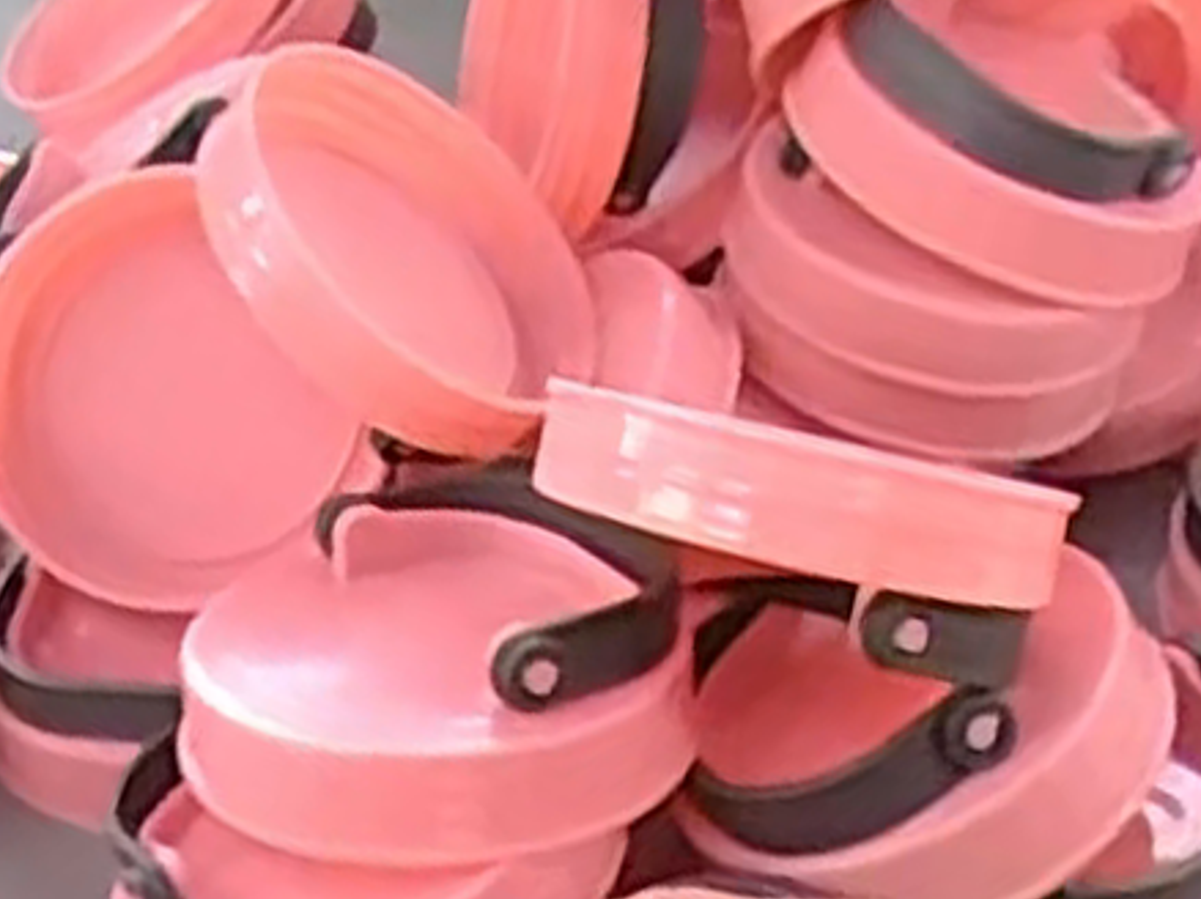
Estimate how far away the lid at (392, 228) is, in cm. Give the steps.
Endpoints: (216, 116), (541, 414)
Physical span ≈ 9.7 cm
Apparent span = sqrt((541 - 216)^2 + (414 - 116)^2) = 441 px
Focal length ≈ 2060 px
Depth = focal length * physical span / apparent span = 2060 * 9.7 / 441 = 45.3 cm
